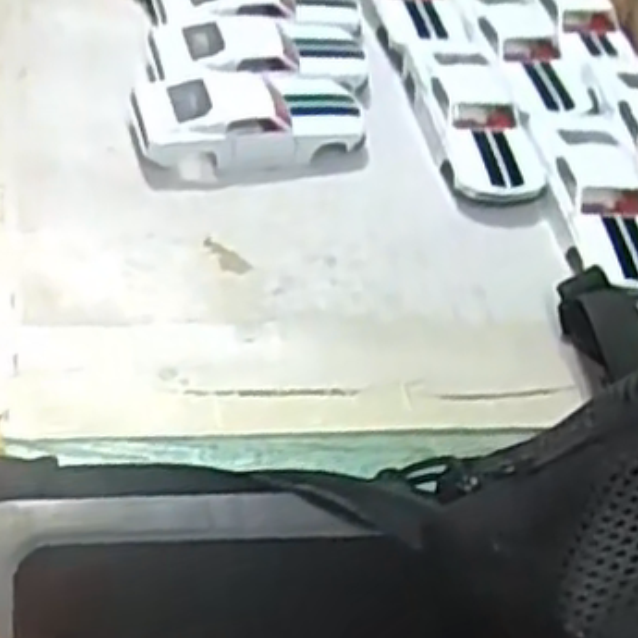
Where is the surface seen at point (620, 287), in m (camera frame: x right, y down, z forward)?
(0.146, -0.016, 0.561)

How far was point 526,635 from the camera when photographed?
0.335 m

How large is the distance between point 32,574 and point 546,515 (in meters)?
0.160

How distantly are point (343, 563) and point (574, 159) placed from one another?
1.077ft

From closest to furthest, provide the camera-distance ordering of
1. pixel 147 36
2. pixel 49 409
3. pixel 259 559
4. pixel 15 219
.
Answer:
pixel 259 559 → pixel 49 409 → pixel 15 219 → pixel 147 36

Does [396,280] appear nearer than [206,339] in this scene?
No

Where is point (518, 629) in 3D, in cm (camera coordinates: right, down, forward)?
(5.7, 9.0, 33.6)

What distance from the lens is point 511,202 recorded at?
24.30 inches

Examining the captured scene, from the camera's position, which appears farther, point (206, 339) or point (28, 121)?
point (28, 121)

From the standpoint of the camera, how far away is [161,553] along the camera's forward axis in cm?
35.9

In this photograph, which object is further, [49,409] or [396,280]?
[396,280]

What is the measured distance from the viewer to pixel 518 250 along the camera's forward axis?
60.4cm

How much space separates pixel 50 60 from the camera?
639 millimetres

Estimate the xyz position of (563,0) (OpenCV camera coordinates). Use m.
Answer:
(0.154, -0.202, 0.724)

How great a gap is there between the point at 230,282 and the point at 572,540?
0.263 meters

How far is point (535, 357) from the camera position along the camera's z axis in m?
0.558

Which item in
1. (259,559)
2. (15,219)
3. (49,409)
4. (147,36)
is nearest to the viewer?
(259,559)

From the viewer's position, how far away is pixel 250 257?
563 millimetres

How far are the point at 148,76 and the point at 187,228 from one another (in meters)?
0.114

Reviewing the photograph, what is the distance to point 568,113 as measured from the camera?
2.179 ft

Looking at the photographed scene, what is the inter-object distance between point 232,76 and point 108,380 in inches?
8.23

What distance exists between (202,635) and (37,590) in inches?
2.54

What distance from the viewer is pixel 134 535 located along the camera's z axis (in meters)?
0.353
